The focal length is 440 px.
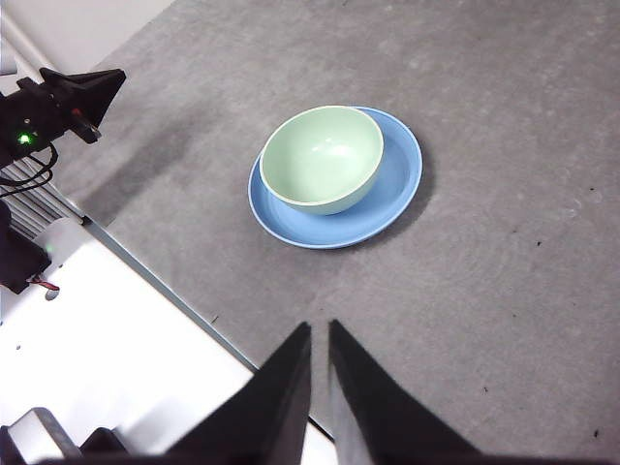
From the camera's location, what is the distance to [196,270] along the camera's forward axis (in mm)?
495

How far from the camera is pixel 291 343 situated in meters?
0.107

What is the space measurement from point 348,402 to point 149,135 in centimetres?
63.1

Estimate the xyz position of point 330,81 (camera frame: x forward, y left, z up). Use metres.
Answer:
(0.604, -0.018, 0.206)

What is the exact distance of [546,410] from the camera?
1.127 feet

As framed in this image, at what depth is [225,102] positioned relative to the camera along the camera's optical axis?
0.637 meters

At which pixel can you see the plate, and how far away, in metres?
(398, 175), 0.479 metres

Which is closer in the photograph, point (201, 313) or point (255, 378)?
point (255, 378)

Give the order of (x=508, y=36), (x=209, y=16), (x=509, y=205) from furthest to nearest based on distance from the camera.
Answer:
(x=209, y=16)
(x=508, y=36)
(x=509, y=205)

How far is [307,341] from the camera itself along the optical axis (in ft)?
0.376

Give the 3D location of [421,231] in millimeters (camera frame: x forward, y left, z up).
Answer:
(449, -107, 0)

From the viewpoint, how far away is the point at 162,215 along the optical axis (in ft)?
1.809

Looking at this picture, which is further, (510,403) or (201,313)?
(201,313)

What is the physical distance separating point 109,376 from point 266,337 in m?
0.171

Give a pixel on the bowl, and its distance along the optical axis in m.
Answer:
[323,159], 0.512 m

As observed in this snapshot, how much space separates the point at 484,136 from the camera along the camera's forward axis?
0.491 m

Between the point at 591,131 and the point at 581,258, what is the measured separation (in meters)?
0.153

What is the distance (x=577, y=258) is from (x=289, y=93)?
0.411 m

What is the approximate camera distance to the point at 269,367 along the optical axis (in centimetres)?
9.4
